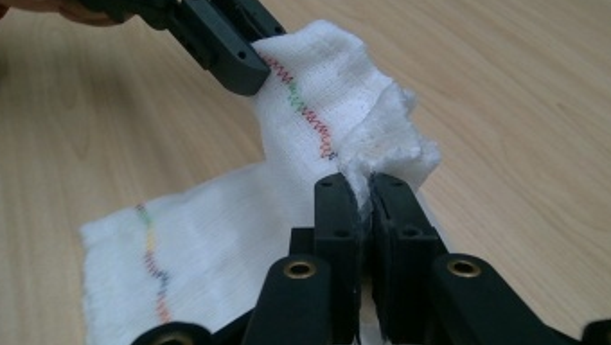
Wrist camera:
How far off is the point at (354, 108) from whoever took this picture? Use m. Its depth is about 0.128 metres.
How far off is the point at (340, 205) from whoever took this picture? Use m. Its depth is about 0.086 metres.
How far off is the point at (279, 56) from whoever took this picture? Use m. Its depth is about 0.136 metres.
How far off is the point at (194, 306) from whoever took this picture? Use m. Its depth is about 0.177 metres.
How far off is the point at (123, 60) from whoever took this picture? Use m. Its depth is about 0.294 metres.
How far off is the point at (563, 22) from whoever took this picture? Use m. Its depth is about 0.329 metres.
